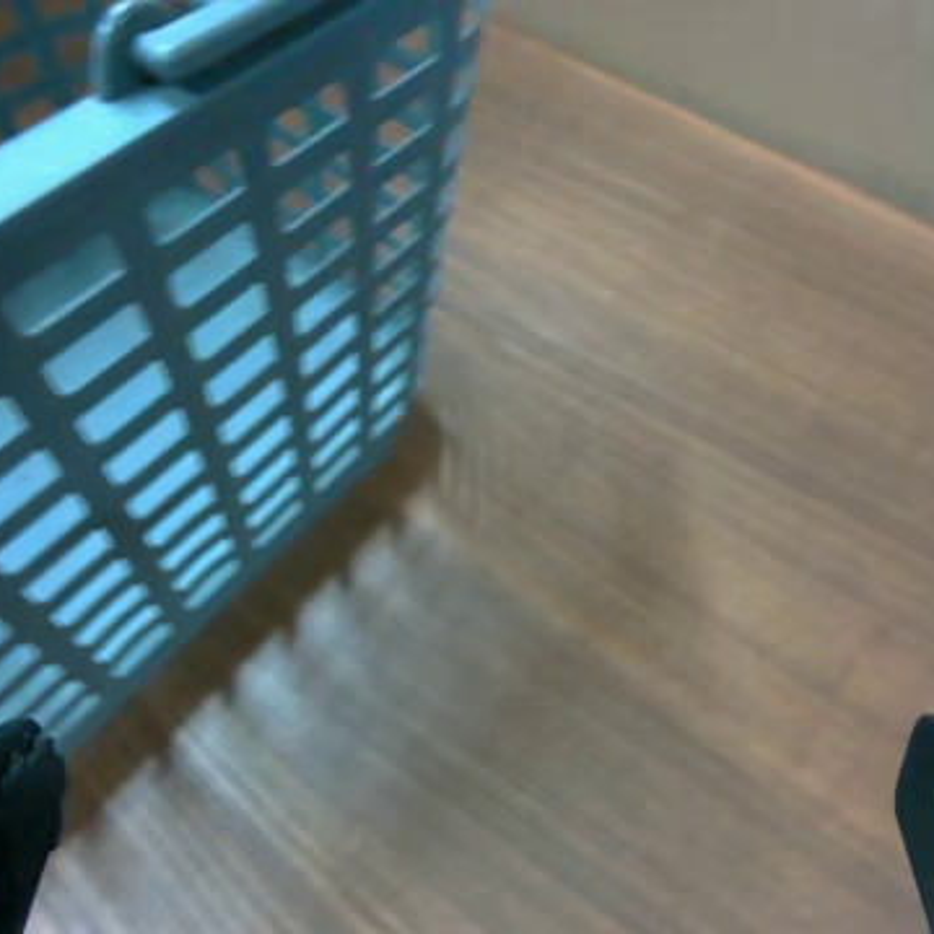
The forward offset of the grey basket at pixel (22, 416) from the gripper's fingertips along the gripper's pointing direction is 10.5 cm.
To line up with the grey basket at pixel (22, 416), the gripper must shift left.
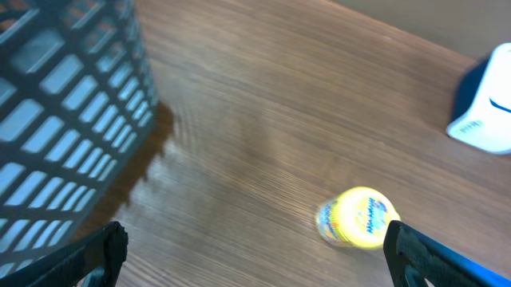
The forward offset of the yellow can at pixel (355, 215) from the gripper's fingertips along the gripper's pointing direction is 11.6 cm.
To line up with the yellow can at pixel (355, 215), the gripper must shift right.
